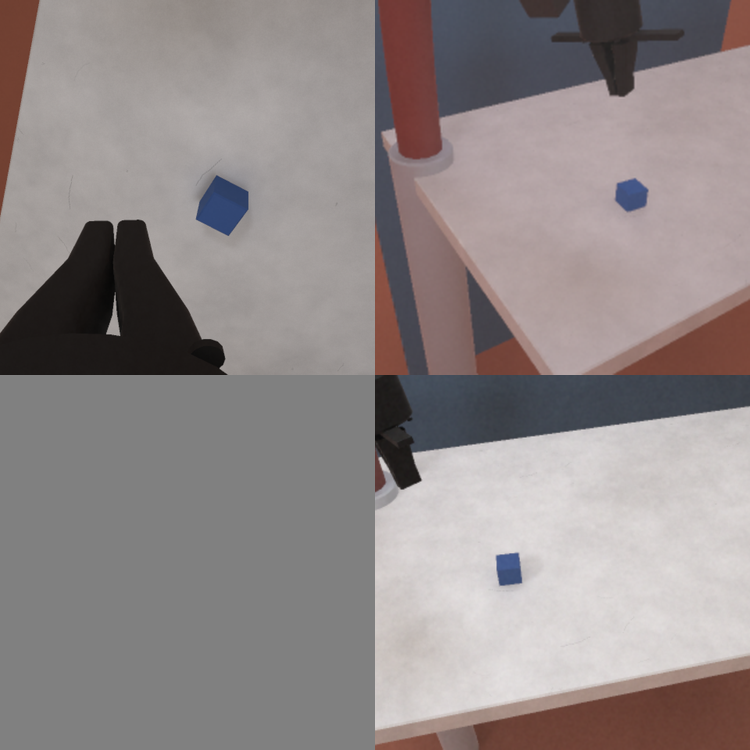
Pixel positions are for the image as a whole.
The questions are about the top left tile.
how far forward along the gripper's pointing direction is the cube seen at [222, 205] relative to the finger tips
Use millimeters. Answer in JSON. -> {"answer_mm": 164}
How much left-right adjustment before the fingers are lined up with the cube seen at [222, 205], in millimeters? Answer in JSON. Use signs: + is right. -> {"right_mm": 64}
